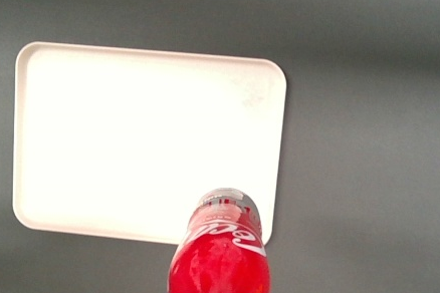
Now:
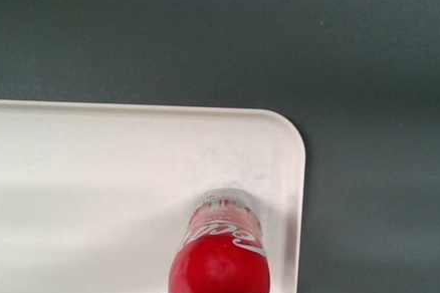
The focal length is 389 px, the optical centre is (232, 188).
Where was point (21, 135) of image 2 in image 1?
[130, 70]
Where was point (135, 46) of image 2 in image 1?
[196, 23]
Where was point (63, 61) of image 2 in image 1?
[156, 30]
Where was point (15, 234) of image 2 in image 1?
[122, 125]
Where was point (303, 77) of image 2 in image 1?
[286, 44]
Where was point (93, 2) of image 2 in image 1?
out of view
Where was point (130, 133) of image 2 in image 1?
[190, 71]
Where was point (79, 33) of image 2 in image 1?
[166, 15]
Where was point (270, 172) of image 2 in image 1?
[266, 96]
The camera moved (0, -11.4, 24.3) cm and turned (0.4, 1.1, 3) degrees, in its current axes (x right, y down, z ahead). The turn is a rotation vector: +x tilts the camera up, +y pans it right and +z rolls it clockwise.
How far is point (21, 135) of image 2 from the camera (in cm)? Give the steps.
In image 1: (130, 70)
Lens distortion: small
With the camera's turn undone = (130, 70) rotated by (-0.4, -1.1, -3) degrees = (116, 78)
Disparity in x = 116 − 21 = 95 px
Pixels from centre = 116 − 232 = -116 px
Depth = (focal length × move right − pixels from centre × move ahead) / disparity = (389 × 0 − (-116) × 24.3) / 95 = (0 − (-2818.8)) / 95 = 2818.8 / 95 = 29.7 cm
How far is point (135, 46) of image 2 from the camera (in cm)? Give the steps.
In image 1: (196, 23)
Lens distortion: small
With the camera's turn undone = (196, 23) rotated by (-0.4, -1.1, -3) degrees = (180, 28)
Disparity in x = 180 − 135 = 45 px
Pixels from centre = 180 − 232 = -52 px
Depth = (focal length × move right − pixels from centre × move ahead) / disparity = (389 × 0 − (-52) × 24.3) / 45 = (0 − (-1263.6)) / 45 = 1263.6 / 45 = 28.1 cm
